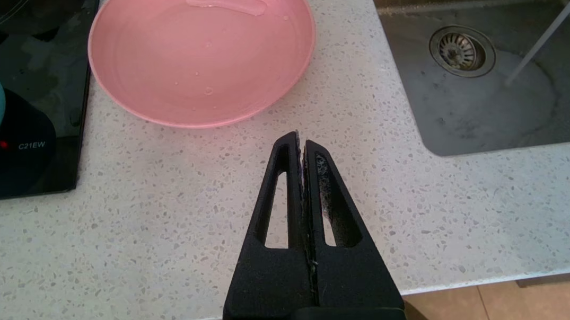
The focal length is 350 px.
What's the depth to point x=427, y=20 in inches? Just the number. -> 25.6
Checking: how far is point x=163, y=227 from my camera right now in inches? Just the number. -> 10.1
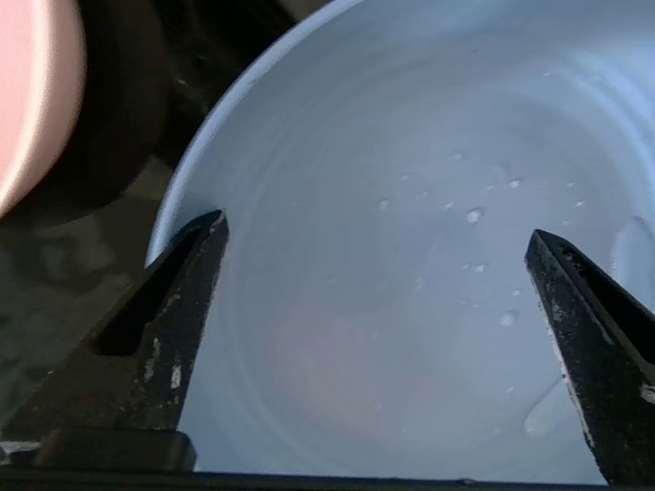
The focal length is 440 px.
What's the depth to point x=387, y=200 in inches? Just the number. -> 5.9
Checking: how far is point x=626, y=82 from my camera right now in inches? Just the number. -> 5.7
